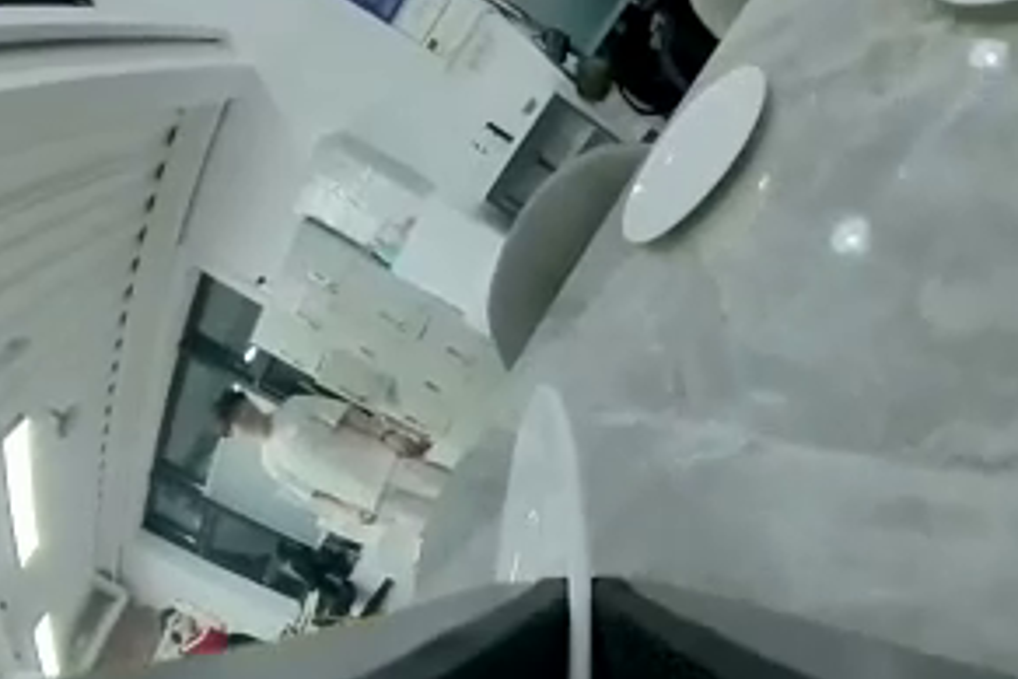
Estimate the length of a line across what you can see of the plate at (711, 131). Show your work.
True size ≈ 15.4 cm
Edges: (634, 239), (754, 71)
Size in the image = √((754 - 634)² + (239 - 71)²) = 206 px
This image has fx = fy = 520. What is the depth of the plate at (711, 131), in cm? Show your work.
Depth = focal length · true size / size in the image = 520 · 15.4 / 206 = 38.9 cm
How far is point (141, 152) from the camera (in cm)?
244.2
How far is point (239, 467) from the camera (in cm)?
411.6
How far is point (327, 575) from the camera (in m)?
4.298
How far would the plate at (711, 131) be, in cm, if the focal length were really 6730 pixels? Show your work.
Depth = focal length · true size / size in the image = 6730 · 15.4 / 206 = 503.1 cm
